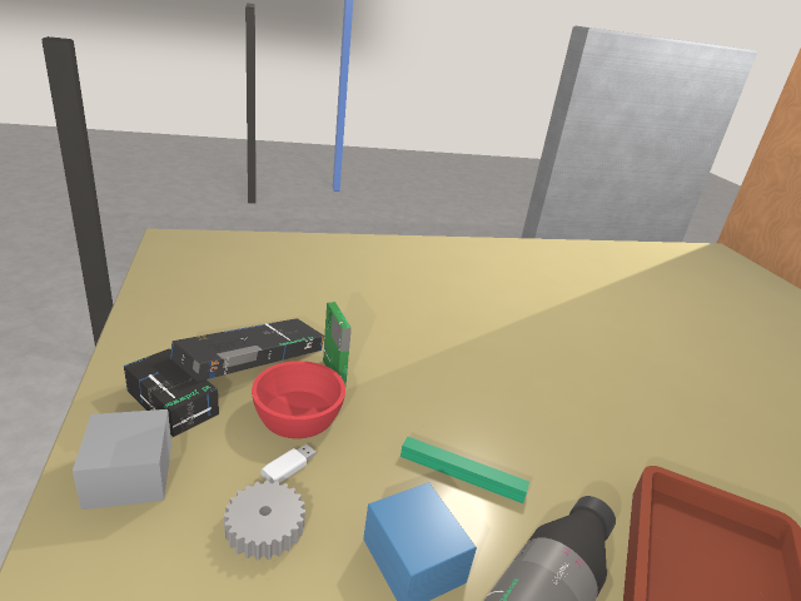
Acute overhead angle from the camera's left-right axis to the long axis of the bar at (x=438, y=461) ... 22°
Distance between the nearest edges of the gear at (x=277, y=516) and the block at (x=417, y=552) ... 44 mm
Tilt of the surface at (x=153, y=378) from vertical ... 90°
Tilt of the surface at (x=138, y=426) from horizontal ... 0°
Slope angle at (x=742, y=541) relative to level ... 0°
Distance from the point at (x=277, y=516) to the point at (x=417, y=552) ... 105 mm
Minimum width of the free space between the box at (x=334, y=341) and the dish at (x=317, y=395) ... 10 mm
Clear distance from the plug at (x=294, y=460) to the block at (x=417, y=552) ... 80 mm
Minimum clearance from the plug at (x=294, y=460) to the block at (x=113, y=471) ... 70 mm
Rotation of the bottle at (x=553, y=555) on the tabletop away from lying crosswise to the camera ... 51°
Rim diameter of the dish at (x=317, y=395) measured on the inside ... 74 mm
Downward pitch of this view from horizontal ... 29°
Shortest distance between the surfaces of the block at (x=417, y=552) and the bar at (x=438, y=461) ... 50 mm
